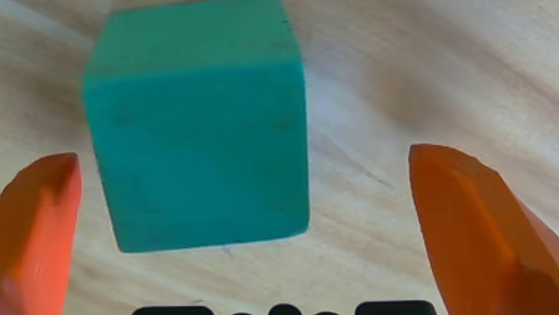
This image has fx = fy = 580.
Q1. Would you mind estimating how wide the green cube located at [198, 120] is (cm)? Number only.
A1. 3.9

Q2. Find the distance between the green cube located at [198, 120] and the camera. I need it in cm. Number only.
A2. 10.6

